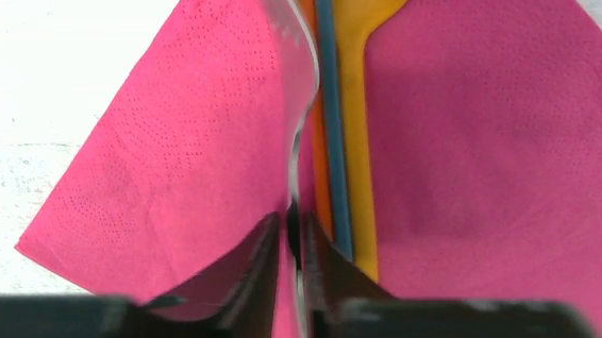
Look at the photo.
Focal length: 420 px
Q1. How far is the orange handle at (322,190) from where the picture was taken? Answer in a sentence.
A1. The distance between the camera and the orange handle at (322,190) comes out to 13.9 centimetres.

Q2. Is the orange handle at (322,190) right of the gripper or left of it? Answer in a sentence.
A2. In this image, the orange handle at (322,190) sits on the gripper's right.

